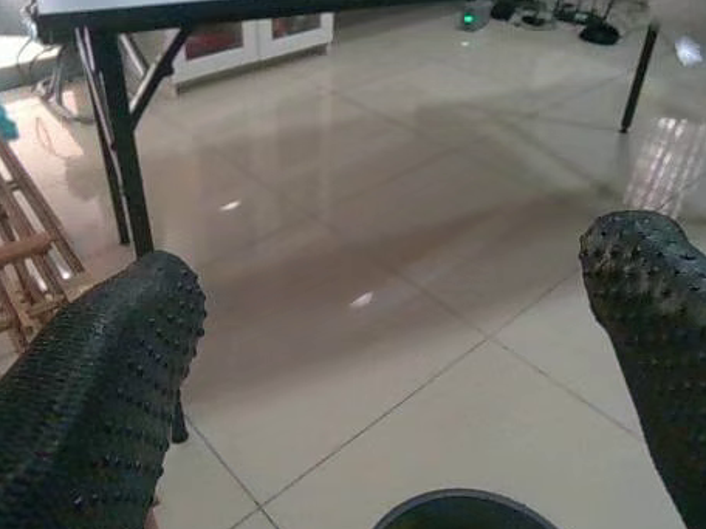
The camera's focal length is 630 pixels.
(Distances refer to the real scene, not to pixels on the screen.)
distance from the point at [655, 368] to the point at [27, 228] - 31 inches.
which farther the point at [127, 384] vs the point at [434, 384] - The point at [434, 384].
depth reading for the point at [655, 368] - 3 inches.
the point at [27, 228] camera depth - 29 inches.
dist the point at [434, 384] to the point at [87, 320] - 44 inches.
